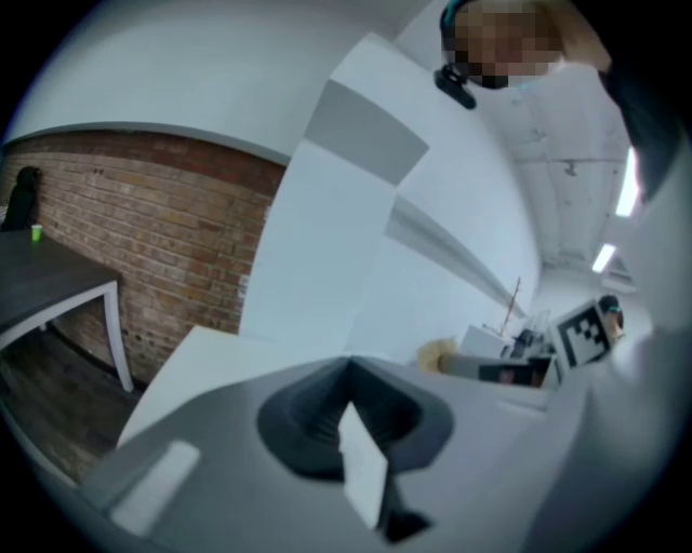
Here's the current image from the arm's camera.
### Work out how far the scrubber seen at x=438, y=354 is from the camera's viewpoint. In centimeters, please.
17.1 centimeters

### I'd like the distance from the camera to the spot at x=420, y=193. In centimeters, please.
69.2 centimeters

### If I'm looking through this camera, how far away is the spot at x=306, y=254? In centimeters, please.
52.7 centimeters

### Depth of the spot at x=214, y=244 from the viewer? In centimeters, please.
56.3 centimeters

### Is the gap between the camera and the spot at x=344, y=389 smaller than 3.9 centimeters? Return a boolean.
false

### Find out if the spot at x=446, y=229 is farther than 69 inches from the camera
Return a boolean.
false

